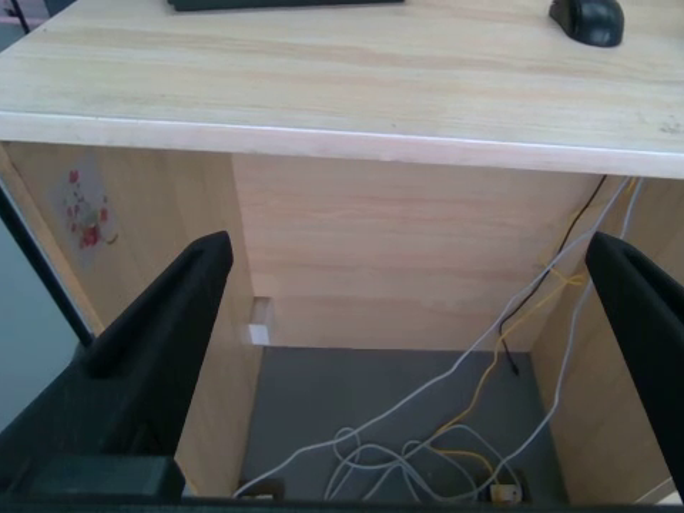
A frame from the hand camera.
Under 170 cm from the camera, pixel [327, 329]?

yes

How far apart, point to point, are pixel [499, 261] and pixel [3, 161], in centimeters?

87.9

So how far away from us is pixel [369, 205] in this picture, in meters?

0.903

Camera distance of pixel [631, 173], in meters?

0.303

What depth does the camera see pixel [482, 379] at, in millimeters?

1176

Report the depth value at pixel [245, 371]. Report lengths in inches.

41.3

